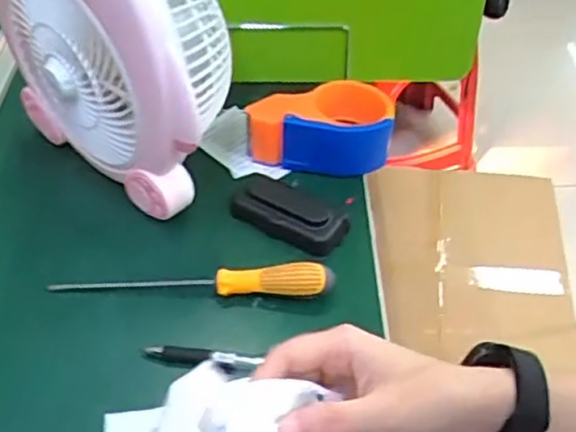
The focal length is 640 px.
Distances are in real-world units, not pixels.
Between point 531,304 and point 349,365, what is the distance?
83.5 centimetres

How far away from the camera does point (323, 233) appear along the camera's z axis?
56.1 centimetres

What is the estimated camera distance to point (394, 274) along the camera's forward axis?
1.14 meters

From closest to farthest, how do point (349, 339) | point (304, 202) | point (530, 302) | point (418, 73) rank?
point (349, 339) → point (304, 202) → point (418, 73) → point (530, 302)

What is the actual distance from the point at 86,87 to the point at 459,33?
0.37 meters

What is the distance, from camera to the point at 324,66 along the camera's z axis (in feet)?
2.44

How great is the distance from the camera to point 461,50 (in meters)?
0.68

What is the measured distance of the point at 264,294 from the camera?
0.53 m

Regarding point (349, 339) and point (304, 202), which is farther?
point (304, 202)

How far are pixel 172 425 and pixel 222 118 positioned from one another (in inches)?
13.38

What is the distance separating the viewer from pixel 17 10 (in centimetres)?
55.4

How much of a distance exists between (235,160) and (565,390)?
1.197 feet

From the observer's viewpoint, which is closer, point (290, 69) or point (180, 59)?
point (180, 59)

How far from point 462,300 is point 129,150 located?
2.295 ft

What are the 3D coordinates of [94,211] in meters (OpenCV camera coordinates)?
(-0.187, -0.004, 0.619)

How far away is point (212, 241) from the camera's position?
1.952 feet

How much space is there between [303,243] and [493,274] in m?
0.60

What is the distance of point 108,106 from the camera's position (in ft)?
1.76

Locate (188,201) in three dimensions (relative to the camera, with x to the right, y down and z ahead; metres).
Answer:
(-0.091, -0.014, 0.581)

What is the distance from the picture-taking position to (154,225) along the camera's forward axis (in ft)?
1.93

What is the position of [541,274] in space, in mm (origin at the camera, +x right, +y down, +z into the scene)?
(429, 99, 1088)

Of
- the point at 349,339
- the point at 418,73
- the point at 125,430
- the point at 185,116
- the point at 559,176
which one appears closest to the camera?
the point at 349,339

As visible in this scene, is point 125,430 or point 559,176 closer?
point 125,430
